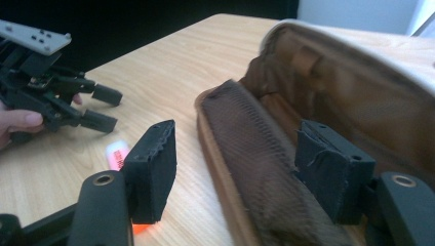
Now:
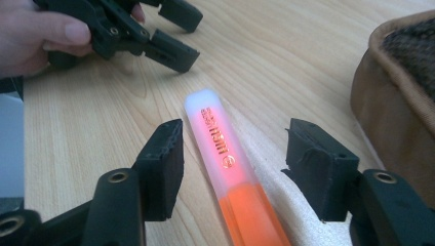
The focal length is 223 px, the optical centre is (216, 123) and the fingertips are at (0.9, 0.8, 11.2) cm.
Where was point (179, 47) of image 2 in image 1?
[101, 118]
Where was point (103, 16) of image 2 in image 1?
[50, 108]
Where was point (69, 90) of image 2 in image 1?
[26, 157]
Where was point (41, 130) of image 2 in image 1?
[5, 187]
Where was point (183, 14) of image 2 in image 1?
[108, 96]
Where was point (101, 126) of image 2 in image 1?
[51, 175]
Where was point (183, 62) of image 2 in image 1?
[106, 126]
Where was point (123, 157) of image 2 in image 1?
[67, 190]
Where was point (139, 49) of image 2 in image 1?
[76, 123]
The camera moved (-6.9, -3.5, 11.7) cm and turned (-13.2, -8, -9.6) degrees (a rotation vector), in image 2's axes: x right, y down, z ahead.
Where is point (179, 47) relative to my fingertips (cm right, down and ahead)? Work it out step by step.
Match in image 1: (101, 118)
Lens distortion: small
Without the rotation = (101, 118) rotated by (13.2, 8, 9.6) degrees = (141, 51)
Shift in x = 141 - 179 = -38 px
Pixels from centre = 141 - 216 = -75 px
Depth = (focal length · move right - pixels from centre · move ahead) / shift = (223 · (-6.9) - (-75) · 11.7) / (-38) = (-1538.7 - (-877.5)) / (-38) = -661.2 / (-38) = 17.4 cm
Right of the camera = (x - centre x) · depth / focal length = (179 - 216) · 17.4 / 223 = -2.9 cm
Down from the camera = (y - centre y) · depth / focal length = (47 - 123) · 17.4 / 223 = -5.9 cm
From the fingertips = (right, down, depth) - fingertips = (-2.9, -5.9, 17.4) - (0.9, 0.8, 11.2) = (-3.8, -6.7, 6.2) cm
Would closing now pinch that exact spot? no
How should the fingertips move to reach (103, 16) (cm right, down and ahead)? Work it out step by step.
Match in image 1: (50, 108)
Lens distortion: small
Without the rotation = (50, 108) rotated by (13.2, 8, 9.6) degrees = (95, 34)
Shift in y = 34 - 16 = 18 px
Pixels from centre = 34 - 123 = -89 px
Depth = (focal length · move down - pixels from centre · move ahead) / shift = (223 · (-3.5) - (-89) · 11.7) / 18 = (-780.5 - (-1041.3)) / 18 = 260.8 / 18 = 14.5 cm
Right of the camera = (x - centre x) · depth / focal length = (103 - 216) · 14.5 / 223 = -7.3 cm
Down from the camera = (y - centre y) · depth / focal length = (16 - 123) · 14.5 / 223 = -7.0 cm
From the fingertips = (right, down, depth) - fingertips = (-7.3, -7.0, 14.5) - (0.9, 0.8, 11.2) = (-8.2, -7.8, 3.3) cm
Would closing now pinch that exact spot? no
